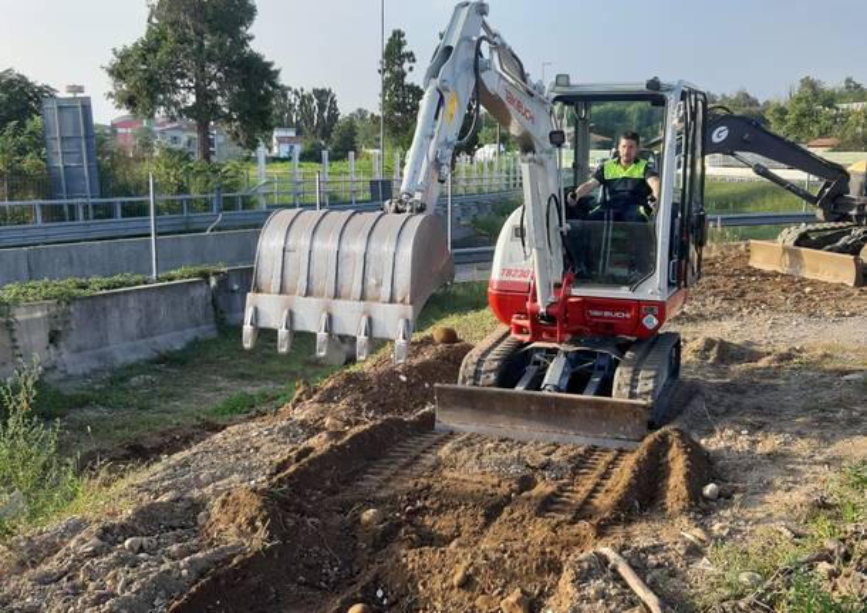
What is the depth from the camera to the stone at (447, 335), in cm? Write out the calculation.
Edge pixels: (433, 336), (458, 336)
Physical span across the line of sight ≈ 32.9 cm
Span in pixels = 458 - 433 = 25 px
Focal length ≈ 930 px
Distance from the camera = focal length × physical span / span in pixels = 930 × 32.9 / 25 = 1223.9 cm
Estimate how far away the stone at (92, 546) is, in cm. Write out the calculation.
Edge pixels: (82, 556), (103, 541)
Physical span across the line of sight ≈ 15.0 cm
Span in pixels = √((103 - 82)² + (556 - 541)²) = 26 px
Distance from the camera = focal length × physical span / span in pixels = 930 × 15.0 / 26 = 536.5 cm
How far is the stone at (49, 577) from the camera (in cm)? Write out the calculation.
Edge pixels: (31, 579), (62, 575)
Physical span across the line of sight ≈ 17.2 cm
Span in pixels = √((62 - 31)² + (579 - 575)²) = 31 px
Distance from the camera = focal length × physical span / span in pixels = 930 × 17.2 / 31 = 516.0 cm
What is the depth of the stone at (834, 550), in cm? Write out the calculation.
Edge pixels: (824, 547), (848, 547)
Physical span across the line of sight ≈ 11.9 cm
Span in pixels = 848 - 824 = 24 px
Distance from the camera = focal length × physical span / span in pixels = 930 × 11.9 / 24 = 461.1 cm
